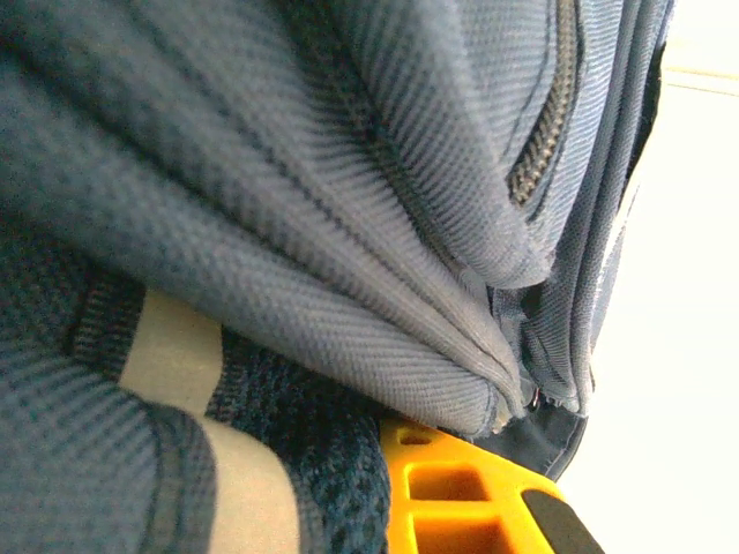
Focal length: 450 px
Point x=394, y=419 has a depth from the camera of 8.8 cm.
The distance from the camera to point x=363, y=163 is 6.6 cm.
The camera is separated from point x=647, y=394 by 58.5 cm.
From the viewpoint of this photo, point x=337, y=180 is 6.2 cm away.
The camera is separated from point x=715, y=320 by 55.8 cm.
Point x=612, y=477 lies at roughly 59.2 cm from the camera.
